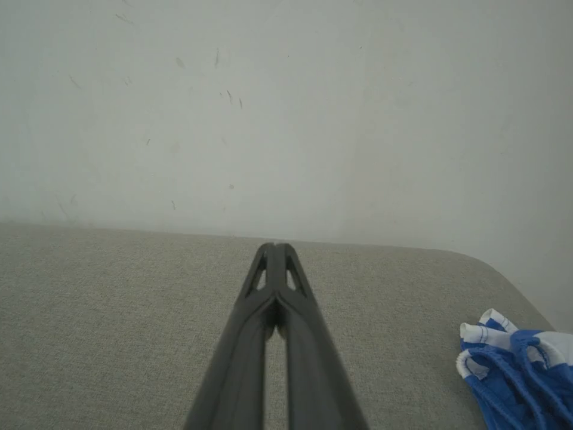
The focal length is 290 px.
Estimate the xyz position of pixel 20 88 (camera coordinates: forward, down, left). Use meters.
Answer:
(0.496, -0.229, 0.481)

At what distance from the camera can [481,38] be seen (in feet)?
1.36

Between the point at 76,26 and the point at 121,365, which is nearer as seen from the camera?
the point at 121,365

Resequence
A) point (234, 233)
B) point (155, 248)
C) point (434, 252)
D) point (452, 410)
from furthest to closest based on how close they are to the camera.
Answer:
point (234, 233)
point (434, 252)
point (155, 248)
point (452, 410)

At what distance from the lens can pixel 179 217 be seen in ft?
1.99

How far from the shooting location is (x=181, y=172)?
0.56 m

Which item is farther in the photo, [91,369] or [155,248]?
[155,248]

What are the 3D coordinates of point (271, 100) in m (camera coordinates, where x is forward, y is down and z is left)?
(0.477, -0.187, 0.025)

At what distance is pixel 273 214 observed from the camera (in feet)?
1.92

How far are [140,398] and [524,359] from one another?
0.29m

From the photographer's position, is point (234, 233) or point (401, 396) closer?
point (401, 396)

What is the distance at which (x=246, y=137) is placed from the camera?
51.1cm

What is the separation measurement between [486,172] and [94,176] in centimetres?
73.5

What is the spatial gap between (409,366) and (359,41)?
16.64 inches

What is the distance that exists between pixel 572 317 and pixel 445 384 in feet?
2.08

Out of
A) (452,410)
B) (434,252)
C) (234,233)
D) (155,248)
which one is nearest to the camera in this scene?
(452,410)

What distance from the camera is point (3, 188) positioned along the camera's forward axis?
2.005 feet

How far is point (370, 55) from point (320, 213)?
279 mm

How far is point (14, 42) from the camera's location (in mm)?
458

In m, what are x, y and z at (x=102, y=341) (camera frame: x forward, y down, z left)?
(0.262, 0.117, 0.170)

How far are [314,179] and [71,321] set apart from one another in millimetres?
407

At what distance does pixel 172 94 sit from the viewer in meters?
0.48

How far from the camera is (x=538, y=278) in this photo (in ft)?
1.97
